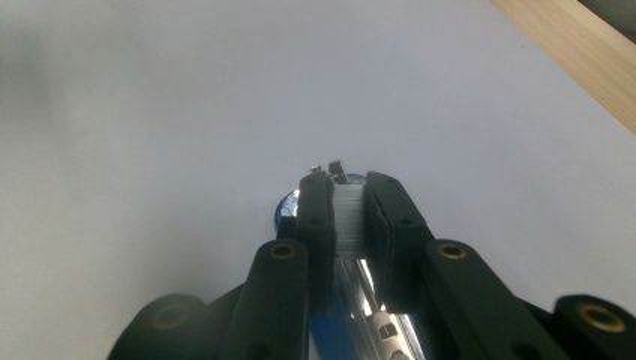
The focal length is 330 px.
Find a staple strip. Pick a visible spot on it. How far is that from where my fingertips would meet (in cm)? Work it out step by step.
Where the fingertips would meet: pixel (343, 198), depth ~ 11.2 cm
Staple strip: pixel (345, 218), depth ~ 9.2 cm
Forward = object depth - fingertip depth = 9.2 - 11.2 = -2.0 cm
Right of the fingertips ~ -0.1 cm
Down from the fingertips ~ 0.4 cm
Distance = sqrt(forward**2 + right**2 + down**2) = sqrt((-2.0)**2 + (-0.1)**2 + 0.4**2) = 2.0 cm
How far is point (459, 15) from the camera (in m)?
0.25
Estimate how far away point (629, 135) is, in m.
0.20
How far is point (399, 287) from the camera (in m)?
0.08
